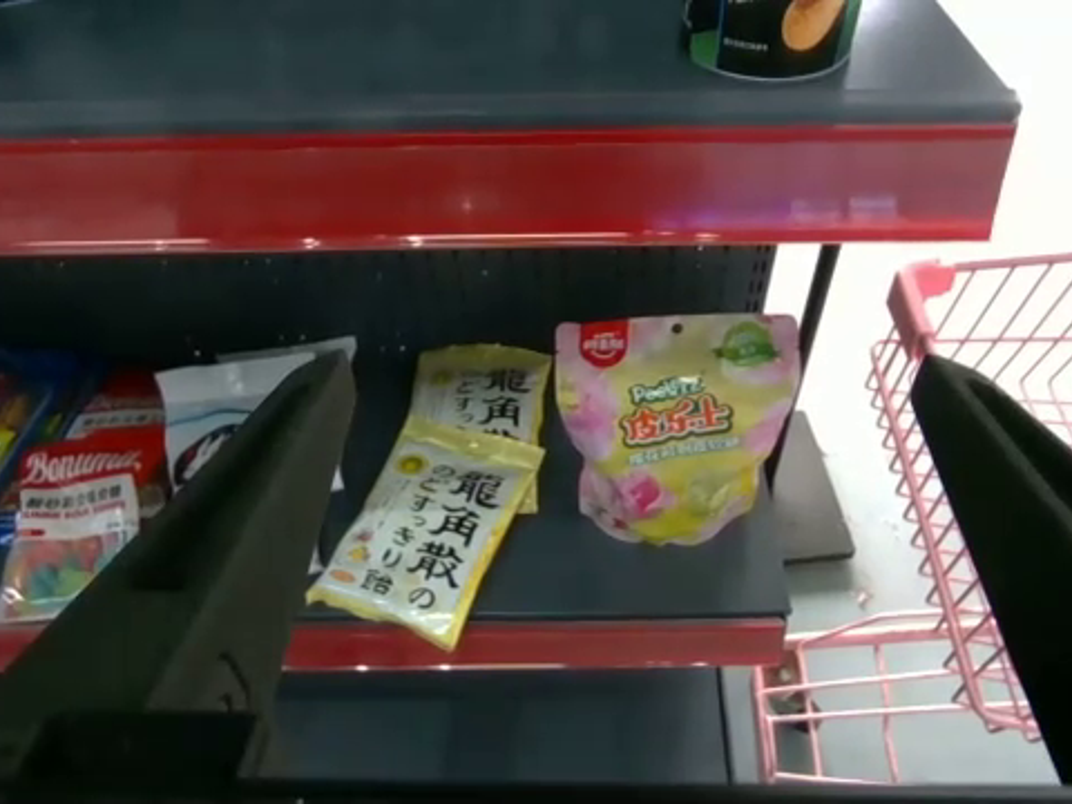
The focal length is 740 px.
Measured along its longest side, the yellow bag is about 18.1 centimetres.
